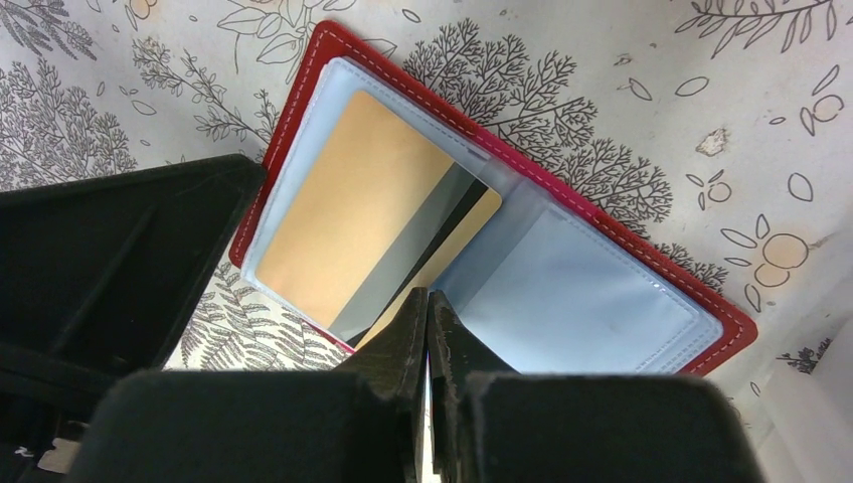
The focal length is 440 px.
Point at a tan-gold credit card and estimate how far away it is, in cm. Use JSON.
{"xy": [386, 185], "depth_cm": 13.7}
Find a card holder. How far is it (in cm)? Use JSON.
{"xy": [569, 297], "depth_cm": 13.8}
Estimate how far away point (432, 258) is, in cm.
14.4
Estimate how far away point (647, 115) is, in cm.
11.6
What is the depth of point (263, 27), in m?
0.14
